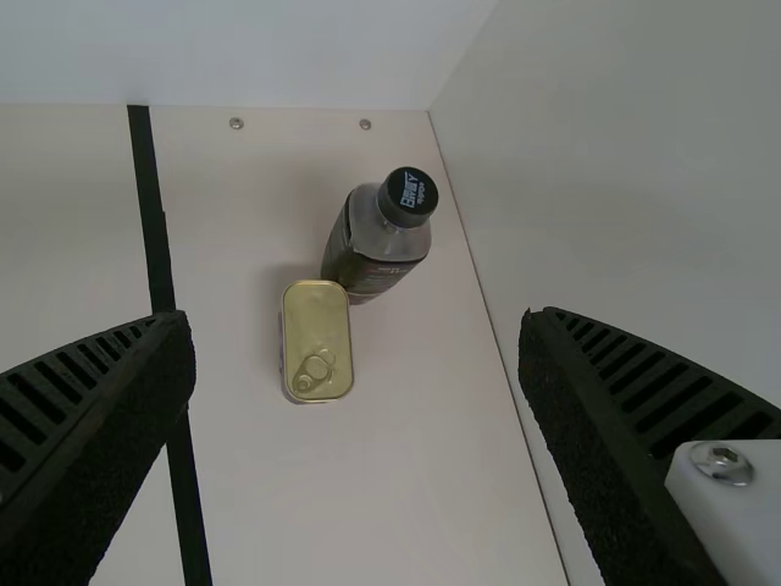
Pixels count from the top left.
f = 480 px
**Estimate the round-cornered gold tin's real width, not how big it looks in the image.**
5.6 cm.

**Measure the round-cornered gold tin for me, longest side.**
10.0 cm.

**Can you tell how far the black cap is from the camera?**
32.5 cm.

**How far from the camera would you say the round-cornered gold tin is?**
39.8 cm.

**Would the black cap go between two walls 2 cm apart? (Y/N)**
N.

